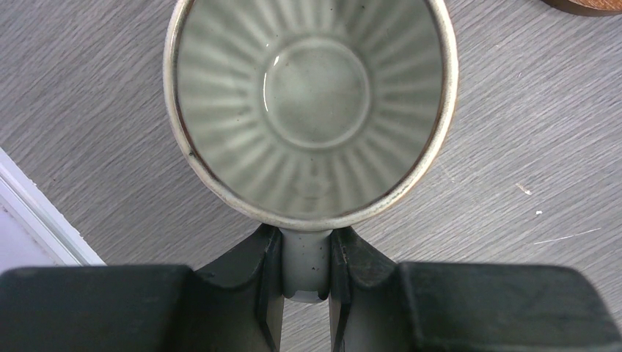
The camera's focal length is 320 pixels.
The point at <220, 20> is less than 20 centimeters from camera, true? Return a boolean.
true
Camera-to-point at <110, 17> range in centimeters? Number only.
17.1
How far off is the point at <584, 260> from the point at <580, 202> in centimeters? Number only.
3.7
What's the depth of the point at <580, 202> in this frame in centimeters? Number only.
17.9
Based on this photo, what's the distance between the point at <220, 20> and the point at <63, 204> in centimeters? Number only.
17.1
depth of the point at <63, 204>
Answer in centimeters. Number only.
20.0
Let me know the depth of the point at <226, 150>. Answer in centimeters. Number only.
11.8
